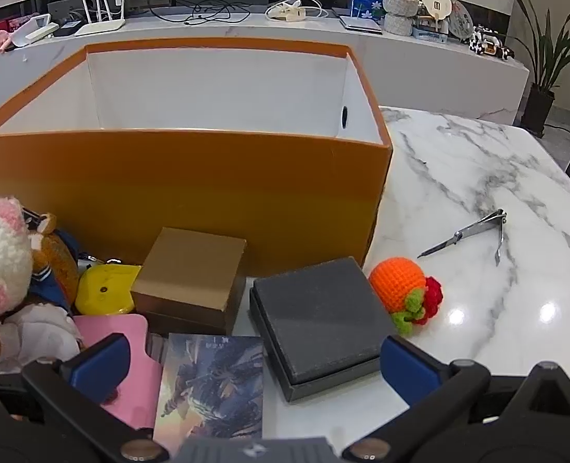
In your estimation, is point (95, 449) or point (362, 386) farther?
point (362, 386)

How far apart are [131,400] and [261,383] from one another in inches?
2.80

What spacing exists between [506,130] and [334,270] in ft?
1.52

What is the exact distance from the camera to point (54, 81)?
0.31m

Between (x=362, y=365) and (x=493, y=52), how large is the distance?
162.8 centimetres

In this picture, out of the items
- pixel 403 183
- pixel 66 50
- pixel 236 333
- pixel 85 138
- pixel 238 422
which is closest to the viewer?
pixel 238 422

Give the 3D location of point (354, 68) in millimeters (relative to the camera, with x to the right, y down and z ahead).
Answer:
(65, -148, 329)

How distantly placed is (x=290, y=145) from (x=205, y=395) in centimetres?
14.0

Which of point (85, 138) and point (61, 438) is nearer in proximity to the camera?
point (61, 438)

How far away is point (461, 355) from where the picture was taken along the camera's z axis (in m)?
0.24

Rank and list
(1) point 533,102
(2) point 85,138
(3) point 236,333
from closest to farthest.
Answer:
1. (2) point 85,138
2. (3) point 236,333
3. (1) point 533,102

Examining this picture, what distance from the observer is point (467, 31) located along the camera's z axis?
137.2 cm

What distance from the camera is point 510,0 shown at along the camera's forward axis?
1.32 m

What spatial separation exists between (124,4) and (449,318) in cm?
164.8

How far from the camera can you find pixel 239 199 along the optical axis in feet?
0.77

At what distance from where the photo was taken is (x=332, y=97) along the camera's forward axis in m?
0.40

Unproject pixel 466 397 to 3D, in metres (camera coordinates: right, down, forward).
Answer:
(0.041, 0.036, 0.073)

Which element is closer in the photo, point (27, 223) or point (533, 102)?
point (27, 223)

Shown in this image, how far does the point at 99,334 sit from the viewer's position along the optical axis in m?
0.21

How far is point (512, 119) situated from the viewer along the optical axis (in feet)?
4.86

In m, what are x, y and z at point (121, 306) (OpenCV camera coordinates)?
(-0.104, 0.048, 0.229)

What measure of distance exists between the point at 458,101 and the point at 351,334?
153.3cm

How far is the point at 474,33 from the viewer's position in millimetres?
1364
